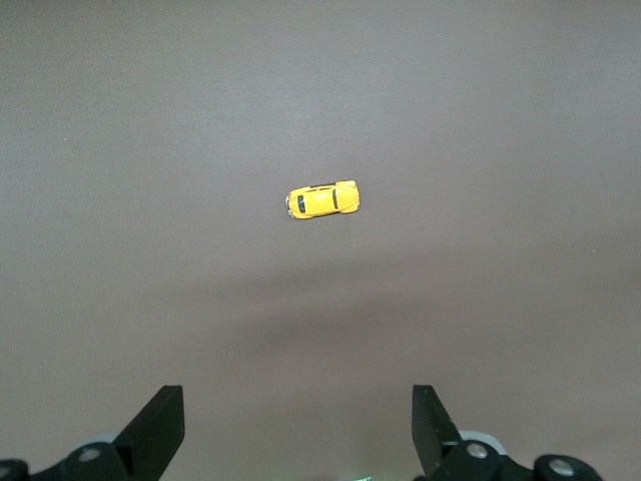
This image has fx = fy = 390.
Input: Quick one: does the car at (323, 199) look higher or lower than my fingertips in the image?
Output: The car at (323, 199) is higher in the image.
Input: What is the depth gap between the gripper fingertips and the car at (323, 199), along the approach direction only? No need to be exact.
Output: 0.41m or so.
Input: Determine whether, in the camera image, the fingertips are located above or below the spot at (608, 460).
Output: In the camera image, the fingertips are above the spot at (608, 460).
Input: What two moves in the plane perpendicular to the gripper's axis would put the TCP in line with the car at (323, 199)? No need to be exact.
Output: It's 0.01m to the right and 0.09m up in the gripper's frame.
